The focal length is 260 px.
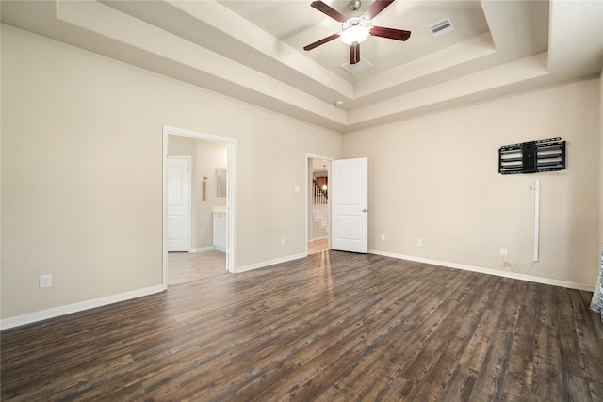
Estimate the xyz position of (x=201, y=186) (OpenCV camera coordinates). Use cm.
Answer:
(-239, -34, 609)

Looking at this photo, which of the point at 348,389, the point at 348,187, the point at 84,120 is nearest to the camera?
the point at 348,389

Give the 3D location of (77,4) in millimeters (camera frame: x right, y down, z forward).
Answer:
(-2074, -1825, 2373)

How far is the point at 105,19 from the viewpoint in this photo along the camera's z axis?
2.50 meters

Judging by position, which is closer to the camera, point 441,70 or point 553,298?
point 553,298

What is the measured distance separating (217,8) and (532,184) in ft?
15.7

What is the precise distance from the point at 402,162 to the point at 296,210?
7.71ft

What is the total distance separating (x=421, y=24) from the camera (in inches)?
123

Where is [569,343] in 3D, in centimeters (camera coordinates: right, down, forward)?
(225, 120, 215)

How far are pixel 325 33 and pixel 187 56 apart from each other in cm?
172

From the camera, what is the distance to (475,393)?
1598 mm

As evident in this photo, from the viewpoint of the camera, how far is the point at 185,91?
3.55 m

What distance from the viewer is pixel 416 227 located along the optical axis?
496 cm

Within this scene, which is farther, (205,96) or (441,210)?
(441,210)

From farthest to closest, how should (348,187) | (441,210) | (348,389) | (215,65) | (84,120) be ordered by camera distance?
1. (348,187)
2. (441,210)
3. (215,65)
4. (84,120)
5. (348,389)

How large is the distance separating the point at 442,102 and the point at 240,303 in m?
4.31

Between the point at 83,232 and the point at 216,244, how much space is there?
11.2 feet

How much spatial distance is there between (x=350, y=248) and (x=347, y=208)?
881 millimetres

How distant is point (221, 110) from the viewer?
13.0 ft

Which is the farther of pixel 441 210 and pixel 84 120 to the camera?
pixel 441 210

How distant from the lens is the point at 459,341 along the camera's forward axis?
2182 mm

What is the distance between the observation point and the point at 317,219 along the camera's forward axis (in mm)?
7965

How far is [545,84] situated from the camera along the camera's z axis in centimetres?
360
